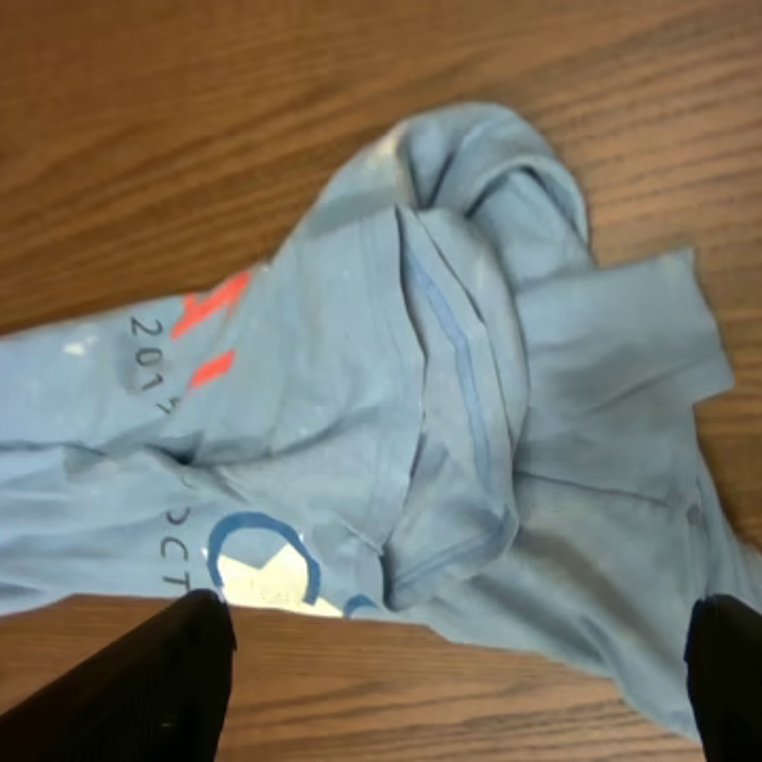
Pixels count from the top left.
The axial distance from the jaws to the fabric @ x=371, y=434 is 0.178 m.
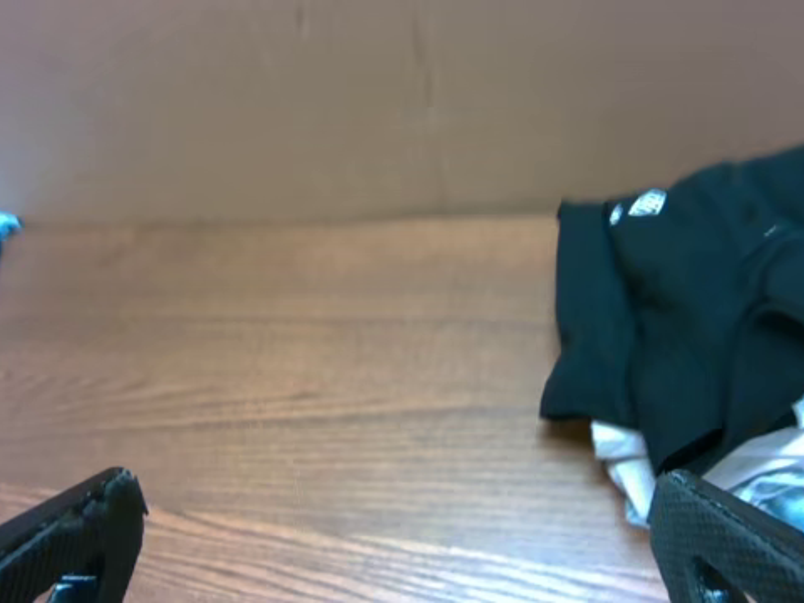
The axial distance from the jaws to the fabric @ x=747, y=277 is 0.220 m.
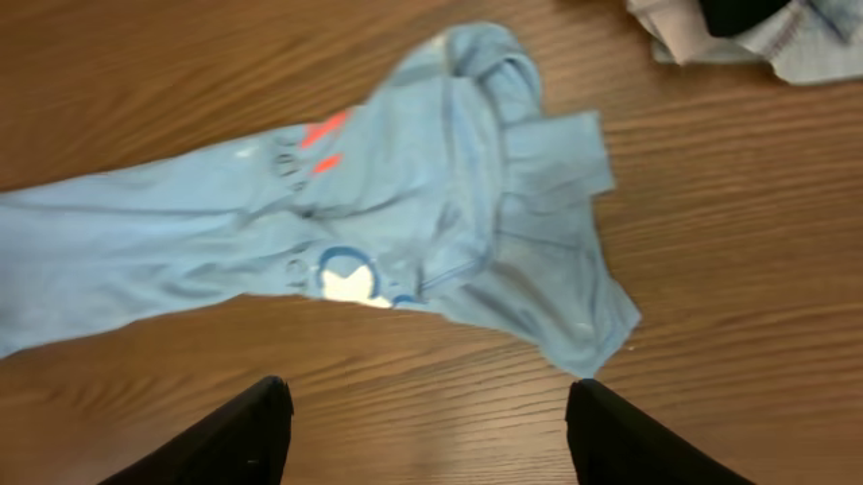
The axial distance from the jaws to the fabric @ x=406, y=204 is 0.250 m.
